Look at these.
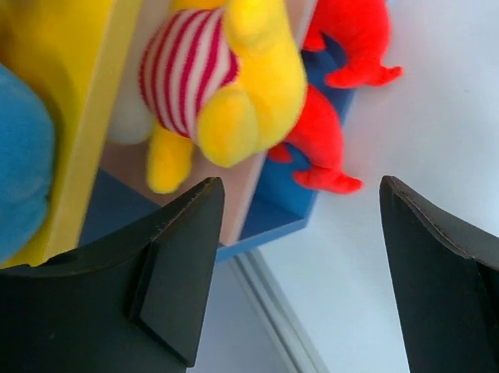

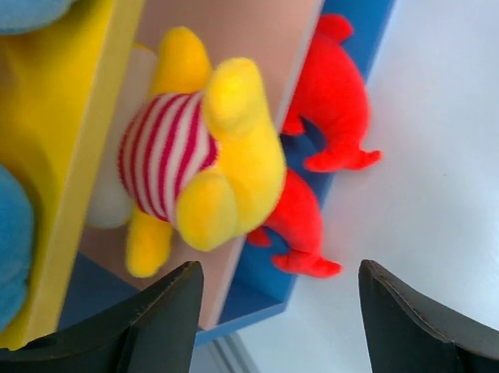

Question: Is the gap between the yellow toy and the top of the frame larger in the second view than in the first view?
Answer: yes

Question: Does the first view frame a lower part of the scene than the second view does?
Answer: yes

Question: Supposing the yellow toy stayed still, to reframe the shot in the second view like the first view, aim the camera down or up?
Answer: down

